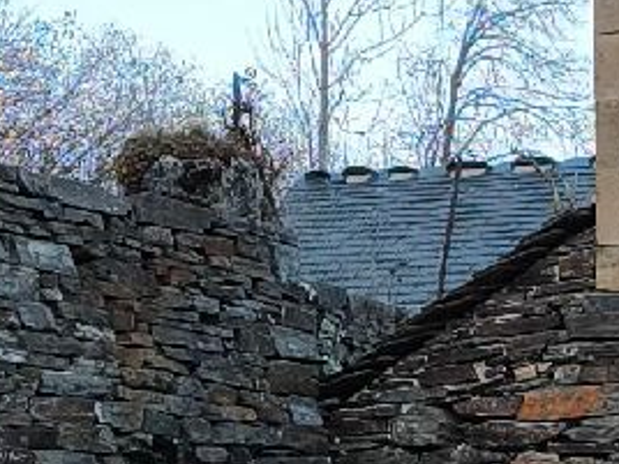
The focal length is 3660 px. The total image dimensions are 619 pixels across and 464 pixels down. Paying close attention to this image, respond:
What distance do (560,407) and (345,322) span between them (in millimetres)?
1099

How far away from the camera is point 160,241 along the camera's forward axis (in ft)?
40.4

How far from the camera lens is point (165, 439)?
40.1 feet

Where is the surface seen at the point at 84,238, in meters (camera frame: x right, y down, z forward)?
(-0.72, 0.02, 11.86)

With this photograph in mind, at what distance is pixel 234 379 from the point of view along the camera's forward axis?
1273 centimetres

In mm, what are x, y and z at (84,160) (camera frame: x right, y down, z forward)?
(-1660, -530, 27377)

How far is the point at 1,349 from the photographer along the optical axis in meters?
11.5

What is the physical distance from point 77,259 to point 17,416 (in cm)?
61

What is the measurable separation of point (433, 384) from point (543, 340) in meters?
0.47

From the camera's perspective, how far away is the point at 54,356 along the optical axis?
11.7 m

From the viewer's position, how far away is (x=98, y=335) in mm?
11935

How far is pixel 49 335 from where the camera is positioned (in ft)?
38.3

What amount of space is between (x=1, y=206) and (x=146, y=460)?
1.11 m

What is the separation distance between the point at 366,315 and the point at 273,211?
617mm

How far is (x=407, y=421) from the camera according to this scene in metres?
13.2

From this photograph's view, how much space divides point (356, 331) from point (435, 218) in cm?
819

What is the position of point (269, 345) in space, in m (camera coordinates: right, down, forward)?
(-0.14, 0.40, 13.04)

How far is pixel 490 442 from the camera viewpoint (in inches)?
514
